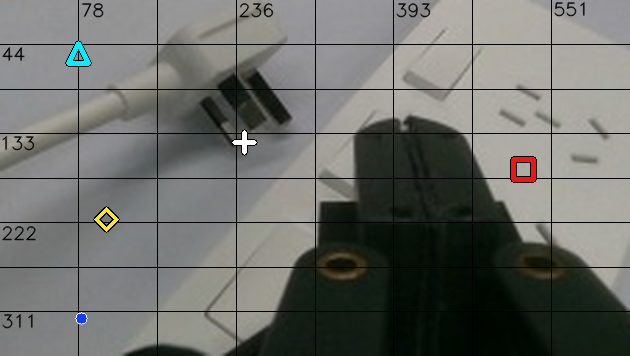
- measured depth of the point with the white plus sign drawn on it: 0.192 m.
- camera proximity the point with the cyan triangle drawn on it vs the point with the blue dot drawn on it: The point with the blue dot drawn on it.
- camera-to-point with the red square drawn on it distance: 0.163 m.
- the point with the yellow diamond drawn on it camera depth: 0.174 m.
